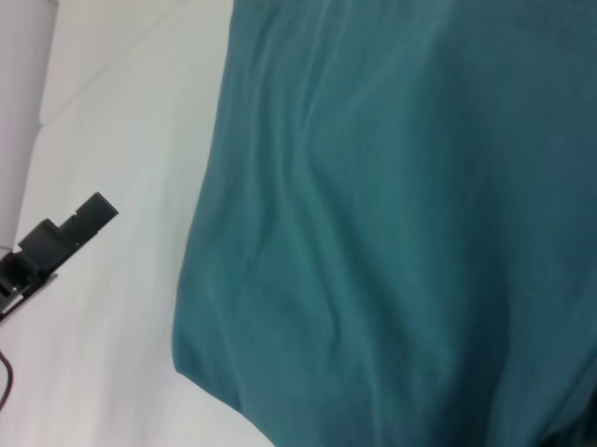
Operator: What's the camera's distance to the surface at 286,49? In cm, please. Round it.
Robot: 29cm
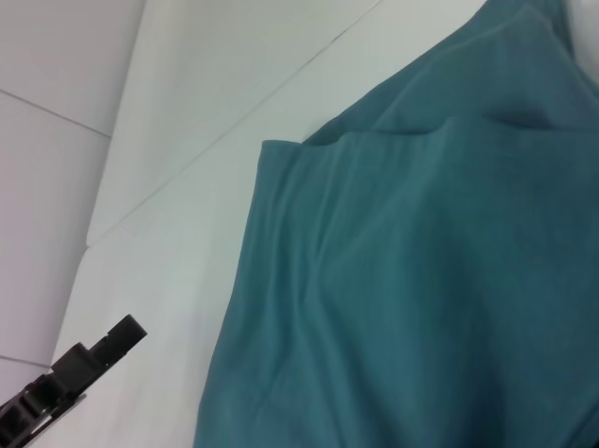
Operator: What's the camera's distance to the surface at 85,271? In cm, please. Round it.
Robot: 82cm
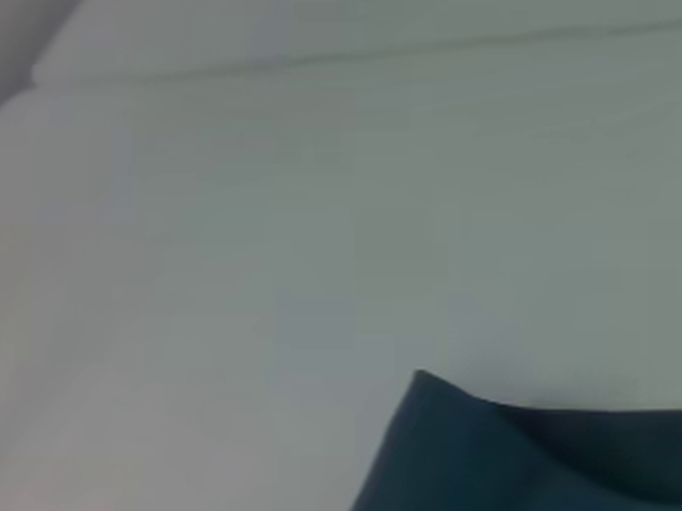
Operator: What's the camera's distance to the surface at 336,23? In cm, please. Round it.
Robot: 63cm
